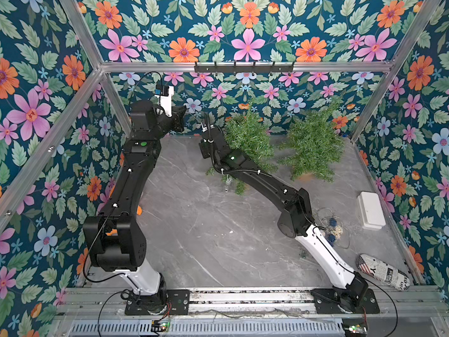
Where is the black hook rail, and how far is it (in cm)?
(199, 69), 93.3 cm
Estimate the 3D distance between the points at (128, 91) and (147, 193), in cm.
47.1
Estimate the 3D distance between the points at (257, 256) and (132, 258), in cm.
51.5
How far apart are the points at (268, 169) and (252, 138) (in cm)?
21.0
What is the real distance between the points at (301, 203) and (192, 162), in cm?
62.5
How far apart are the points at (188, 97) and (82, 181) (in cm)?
56.1
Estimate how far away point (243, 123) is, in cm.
76.7
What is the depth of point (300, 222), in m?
0.656
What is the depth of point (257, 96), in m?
1.088
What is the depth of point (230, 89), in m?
1.057
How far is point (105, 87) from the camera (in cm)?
100.6
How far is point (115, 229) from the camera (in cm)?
43.8
